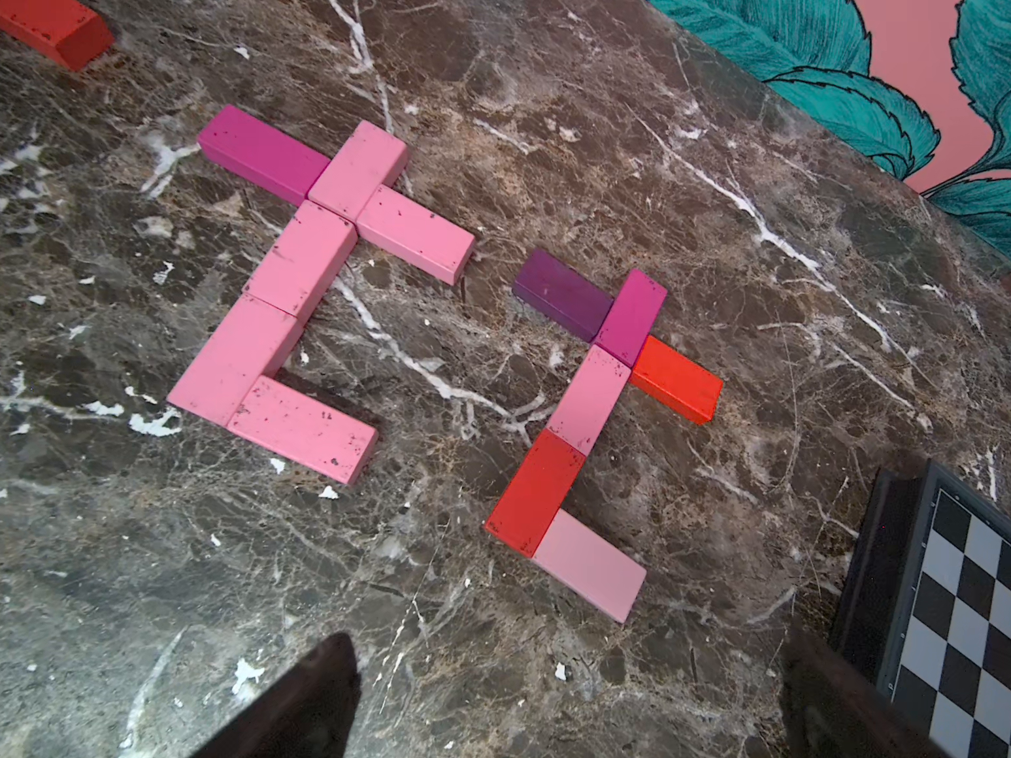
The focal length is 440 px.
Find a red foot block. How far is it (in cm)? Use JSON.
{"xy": [522, 515], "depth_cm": 23.8}
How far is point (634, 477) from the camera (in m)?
0.28
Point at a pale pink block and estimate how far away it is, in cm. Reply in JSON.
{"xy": [583, 562], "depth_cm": 24.0}
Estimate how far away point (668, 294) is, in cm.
31.7
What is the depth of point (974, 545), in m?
0.29
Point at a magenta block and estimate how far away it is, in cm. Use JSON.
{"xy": [239, 140], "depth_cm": 24.4}
